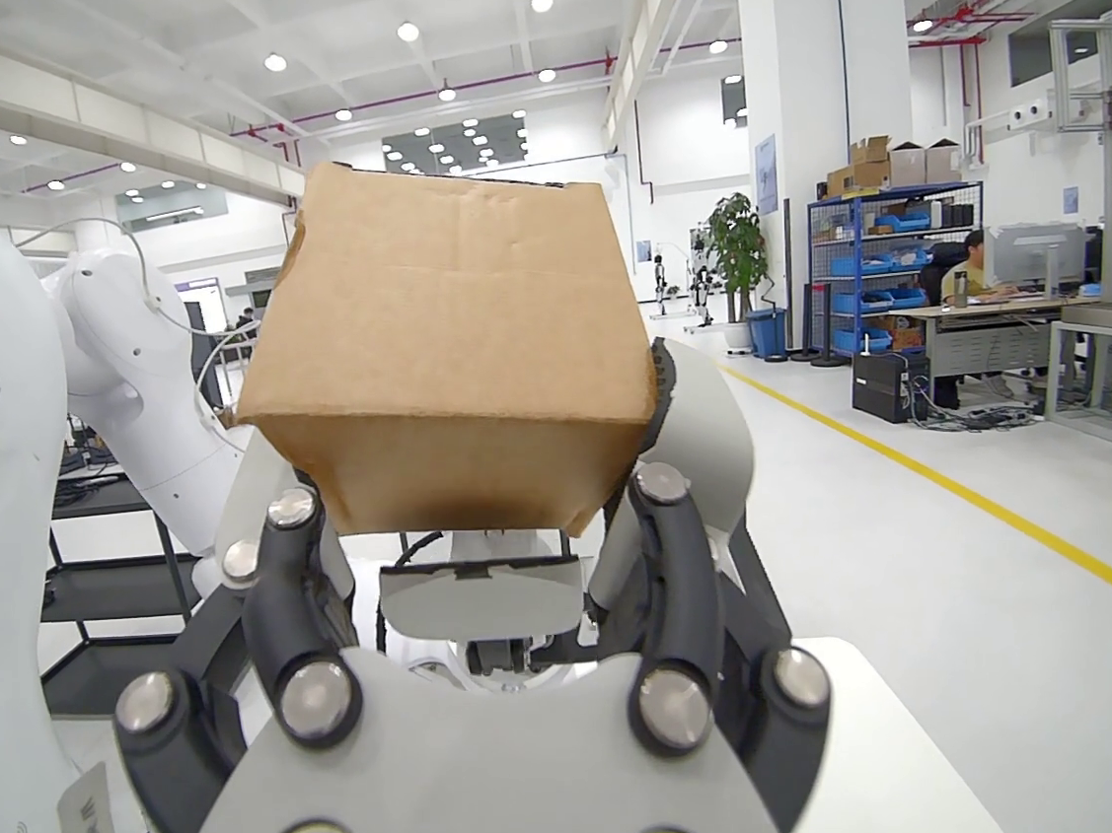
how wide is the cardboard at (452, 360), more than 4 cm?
Yes.
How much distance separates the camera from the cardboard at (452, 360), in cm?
9 cm.
